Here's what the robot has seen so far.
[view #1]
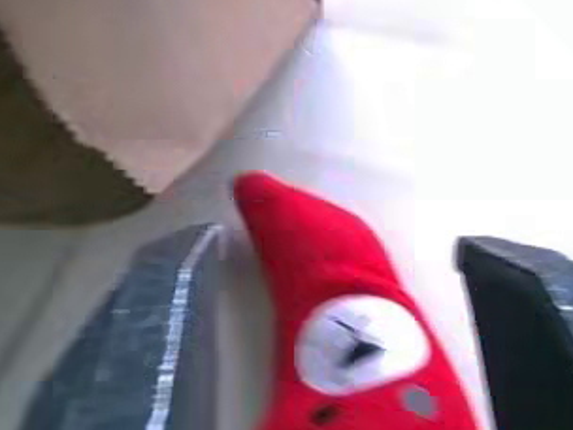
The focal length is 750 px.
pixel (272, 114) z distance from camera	9.2 inches
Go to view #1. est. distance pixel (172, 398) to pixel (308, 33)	8.2 inches
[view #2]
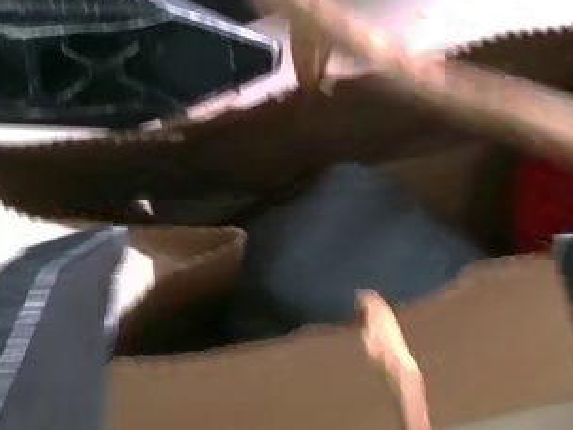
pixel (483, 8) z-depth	15.6 inches
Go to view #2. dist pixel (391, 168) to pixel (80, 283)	5.1 inches
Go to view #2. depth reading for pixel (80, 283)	3.3 inches
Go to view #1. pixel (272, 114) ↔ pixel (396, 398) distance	4.5 inches
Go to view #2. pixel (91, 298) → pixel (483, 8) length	14.1 inches
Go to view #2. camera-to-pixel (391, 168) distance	7.9 inches
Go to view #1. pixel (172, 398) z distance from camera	2.5 inches
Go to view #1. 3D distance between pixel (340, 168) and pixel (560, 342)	6.0 inches
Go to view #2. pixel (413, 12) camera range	15.8 inches
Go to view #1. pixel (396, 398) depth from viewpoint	5.7 inches
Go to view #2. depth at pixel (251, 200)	7.7 inches
